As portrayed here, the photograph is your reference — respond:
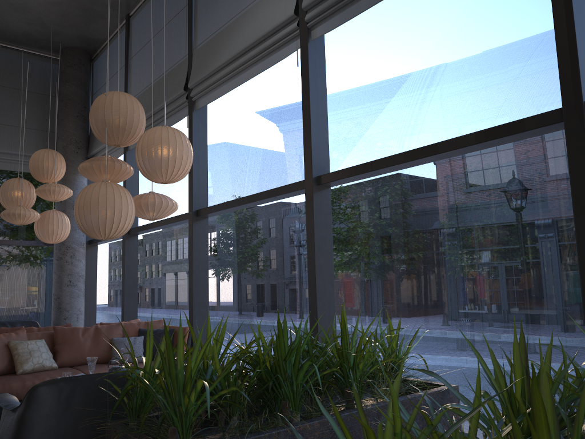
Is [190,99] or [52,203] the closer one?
[190,99]

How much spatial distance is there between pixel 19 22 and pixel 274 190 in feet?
19.6

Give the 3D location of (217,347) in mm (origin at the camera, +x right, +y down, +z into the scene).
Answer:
(-393, 672, 2668)

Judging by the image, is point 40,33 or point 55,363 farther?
point 40,33

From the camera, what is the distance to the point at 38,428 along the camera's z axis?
239cm

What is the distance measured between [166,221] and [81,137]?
3.37 meters

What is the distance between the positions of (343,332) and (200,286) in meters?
3.34

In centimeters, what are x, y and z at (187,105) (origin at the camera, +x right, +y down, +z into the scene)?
(-126, -136, 604)

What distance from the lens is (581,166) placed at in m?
2.52

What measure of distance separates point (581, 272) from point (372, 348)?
1.26 m

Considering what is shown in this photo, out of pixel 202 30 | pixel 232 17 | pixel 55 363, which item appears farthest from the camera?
pixel 202 30

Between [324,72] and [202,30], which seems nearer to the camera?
[324,72]

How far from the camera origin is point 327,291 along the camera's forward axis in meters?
4.09

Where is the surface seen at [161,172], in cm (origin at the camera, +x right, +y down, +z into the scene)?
(-104, -38, 404)

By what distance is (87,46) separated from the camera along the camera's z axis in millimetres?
8760

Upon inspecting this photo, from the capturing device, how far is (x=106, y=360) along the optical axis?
210 inches

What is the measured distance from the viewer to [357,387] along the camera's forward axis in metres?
2.62

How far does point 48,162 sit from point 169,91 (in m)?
2.03

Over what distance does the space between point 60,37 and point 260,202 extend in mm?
5757

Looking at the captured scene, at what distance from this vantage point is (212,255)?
18.7 ft

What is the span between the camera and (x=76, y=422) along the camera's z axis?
2.43m

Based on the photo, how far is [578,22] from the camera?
8.62 ft

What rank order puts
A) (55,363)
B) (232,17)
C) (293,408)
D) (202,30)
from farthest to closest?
(202,30)
(232,17)
(55,363)
(293,408)
